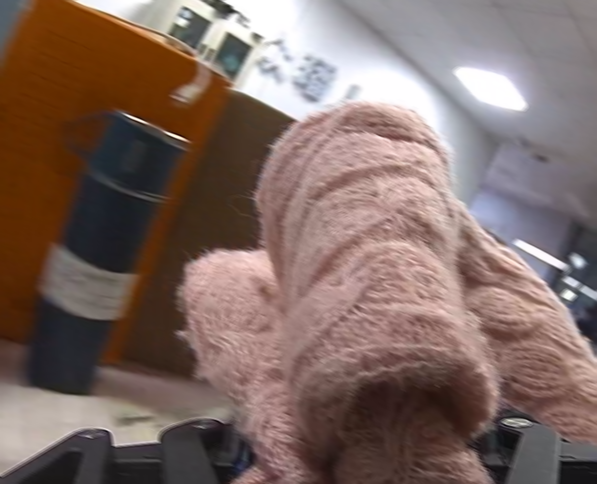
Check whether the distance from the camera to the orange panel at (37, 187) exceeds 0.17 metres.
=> Yes.
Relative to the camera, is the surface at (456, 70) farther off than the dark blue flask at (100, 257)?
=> Yes.
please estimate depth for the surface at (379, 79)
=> Maybe 4.75 metres.
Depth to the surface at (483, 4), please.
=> It's 3.07 metres away.
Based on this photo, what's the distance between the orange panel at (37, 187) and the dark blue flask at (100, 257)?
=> Close to 0.10 metres.
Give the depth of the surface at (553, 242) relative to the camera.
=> I'd say 5.29 metres.
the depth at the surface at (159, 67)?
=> Close to 0.39 metres.
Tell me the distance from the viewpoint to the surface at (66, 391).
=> Its depth is about 0.33 metres.
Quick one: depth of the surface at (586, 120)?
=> The camera is 3.88 metres from the surface at (586, 120).
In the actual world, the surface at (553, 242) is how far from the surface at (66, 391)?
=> Roughly 5.79 metres in a straight line.
